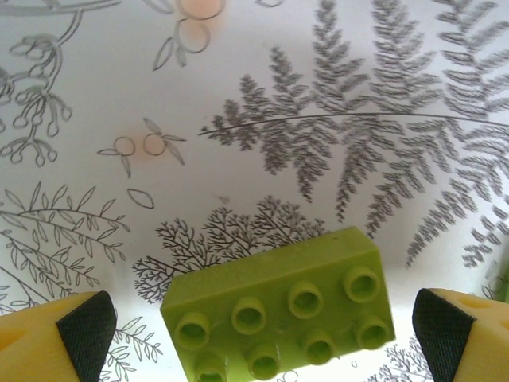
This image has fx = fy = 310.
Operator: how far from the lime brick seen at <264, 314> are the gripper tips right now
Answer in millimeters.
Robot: 7 millimeters
